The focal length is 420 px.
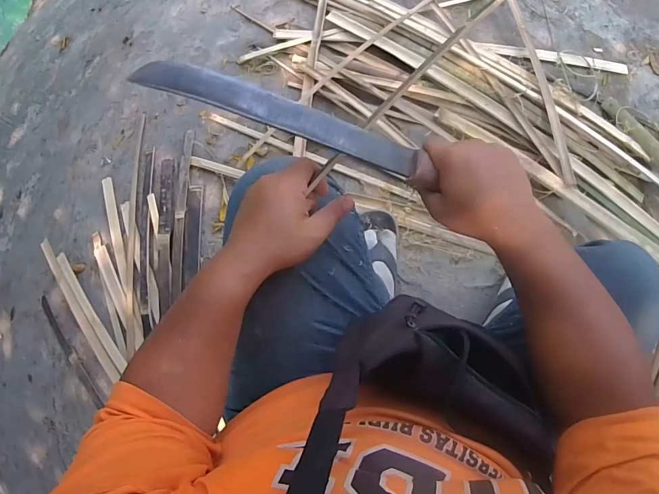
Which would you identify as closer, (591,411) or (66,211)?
(591,411)

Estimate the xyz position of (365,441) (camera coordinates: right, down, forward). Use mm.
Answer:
(27, 158, 310)

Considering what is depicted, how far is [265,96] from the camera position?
1.168ft

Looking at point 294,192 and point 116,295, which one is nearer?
point 294,192

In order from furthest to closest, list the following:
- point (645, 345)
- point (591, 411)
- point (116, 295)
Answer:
point (116, 295)
point (645, 345)
point (591, 411)

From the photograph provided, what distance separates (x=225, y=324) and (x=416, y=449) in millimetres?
194

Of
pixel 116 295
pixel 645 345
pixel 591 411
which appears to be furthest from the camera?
pixel 116 295

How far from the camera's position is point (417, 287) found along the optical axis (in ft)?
2.643

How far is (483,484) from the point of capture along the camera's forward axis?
268mm

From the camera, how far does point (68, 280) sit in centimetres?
81.6

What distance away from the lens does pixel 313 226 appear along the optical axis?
39.3cm

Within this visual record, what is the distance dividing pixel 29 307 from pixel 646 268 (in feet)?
4.067

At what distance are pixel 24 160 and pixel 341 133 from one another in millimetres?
1105

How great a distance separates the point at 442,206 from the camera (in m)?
0.380

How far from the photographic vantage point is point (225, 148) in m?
0.910

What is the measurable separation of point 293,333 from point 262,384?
8.4cm

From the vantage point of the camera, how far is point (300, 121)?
364 mm

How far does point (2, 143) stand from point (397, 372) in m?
1.347

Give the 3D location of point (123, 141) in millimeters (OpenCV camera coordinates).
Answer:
(-532, -252, 946)

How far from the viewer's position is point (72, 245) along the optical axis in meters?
0.884

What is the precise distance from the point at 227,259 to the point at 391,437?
0.206 meters

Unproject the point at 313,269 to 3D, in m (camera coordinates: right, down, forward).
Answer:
(-0.017, 0.024, 0.442)
